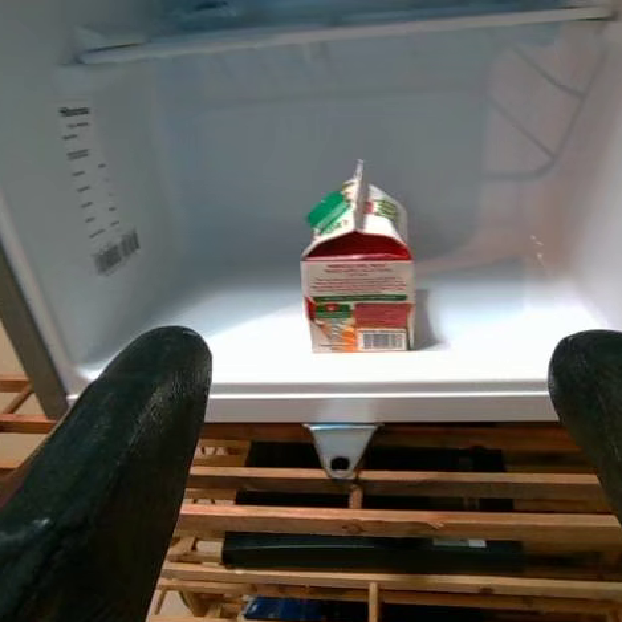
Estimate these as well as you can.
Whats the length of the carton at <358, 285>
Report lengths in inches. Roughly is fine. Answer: 4 inches.
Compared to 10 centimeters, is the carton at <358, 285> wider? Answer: No.
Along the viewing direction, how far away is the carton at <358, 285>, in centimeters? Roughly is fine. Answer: 33 centimeters.
